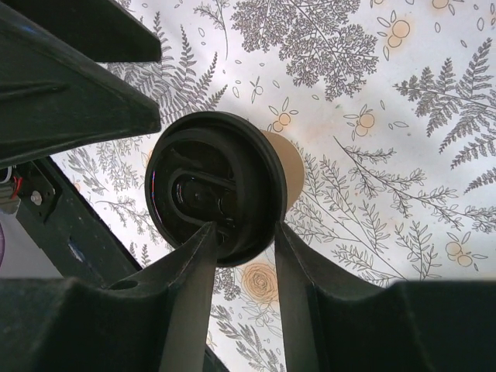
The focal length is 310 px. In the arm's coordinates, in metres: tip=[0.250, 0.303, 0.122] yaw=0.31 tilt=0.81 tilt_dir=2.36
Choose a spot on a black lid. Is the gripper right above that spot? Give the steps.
Black lid: at (214, 170)
Going straight down, the gripper lands at: (245, 228)
Error right in the image ≈ -0.020 m
Error up in the image ≈ 0.027 m
Image right, in the arm's axes = (cos(yaw), sin(yaw)) = (cos(0.31), sin(0.31)) = (0.952, 0.305)
Image up, in the arm's axes = (-sin(yaw), cos(yaw)) = (-0.305, 0.952)
Move = error right * image right + error up * image up = -0.020 * (0.952, 0.305) + 0.027 * (-0.305, 0.952) = (-0.027, 0.020) m
New position = tip + move = (0.250, 0.303) + (-0.027, 0.020) = (0.223, 0.323) m
Length of the move = sqrt((-0.027)^2 + 0.020^2) = 0.034 m
Lined up (within 0.02 m)? 0.034 >= 0.02, so no
